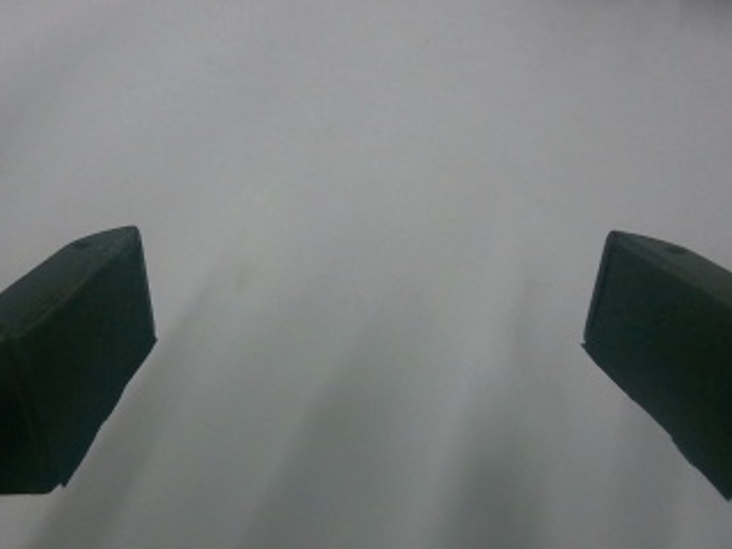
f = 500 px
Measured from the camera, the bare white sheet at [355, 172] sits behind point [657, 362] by 9.5 cm.
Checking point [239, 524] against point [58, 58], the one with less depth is point [239, 524].
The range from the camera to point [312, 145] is 18.6 cm.
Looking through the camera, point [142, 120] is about 20.3 cm away.
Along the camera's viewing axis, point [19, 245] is 17.1 cm out.
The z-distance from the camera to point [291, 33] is 22.8 cm.
